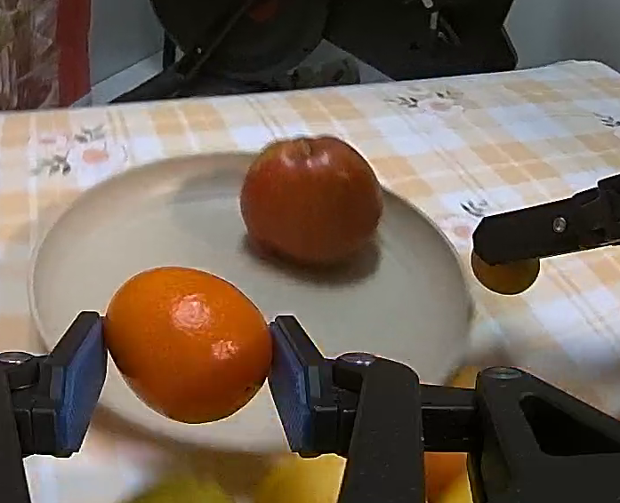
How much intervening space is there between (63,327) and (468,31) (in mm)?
1135

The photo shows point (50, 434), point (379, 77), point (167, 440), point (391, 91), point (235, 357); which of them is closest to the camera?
point (50, 434)

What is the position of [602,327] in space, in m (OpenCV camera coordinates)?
(0.155, 0.043, 0.325)

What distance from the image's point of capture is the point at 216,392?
13.8 cm

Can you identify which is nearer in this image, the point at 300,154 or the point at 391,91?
the point at 300,154

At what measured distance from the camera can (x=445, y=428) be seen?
0.106 m

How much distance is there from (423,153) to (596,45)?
114.3 cm

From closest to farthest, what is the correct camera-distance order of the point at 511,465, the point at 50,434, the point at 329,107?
the point at 511,465, the point at 50,434, the point at 329,107

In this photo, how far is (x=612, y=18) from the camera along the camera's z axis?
1.308 metres

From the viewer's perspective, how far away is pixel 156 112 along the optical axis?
0.456 m

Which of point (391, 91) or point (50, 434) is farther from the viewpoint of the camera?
point (391, 91)

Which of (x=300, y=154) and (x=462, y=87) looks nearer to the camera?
(x=300, y=154)

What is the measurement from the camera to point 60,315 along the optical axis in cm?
26.7

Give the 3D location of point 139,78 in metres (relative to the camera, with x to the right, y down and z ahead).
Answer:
(-0.417, -0.426, 1.563)

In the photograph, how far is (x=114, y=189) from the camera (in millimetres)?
328

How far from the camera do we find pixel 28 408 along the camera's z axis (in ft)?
0.315

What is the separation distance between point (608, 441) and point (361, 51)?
1.369m

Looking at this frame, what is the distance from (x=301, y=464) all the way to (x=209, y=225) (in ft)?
0.584

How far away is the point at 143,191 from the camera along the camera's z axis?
339 millimetres

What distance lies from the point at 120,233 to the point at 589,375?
0.242m

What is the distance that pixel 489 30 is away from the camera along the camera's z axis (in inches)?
46.83

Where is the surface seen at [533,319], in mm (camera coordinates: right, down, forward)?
(115, 36, 326)

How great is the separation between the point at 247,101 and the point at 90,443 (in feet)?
1.021
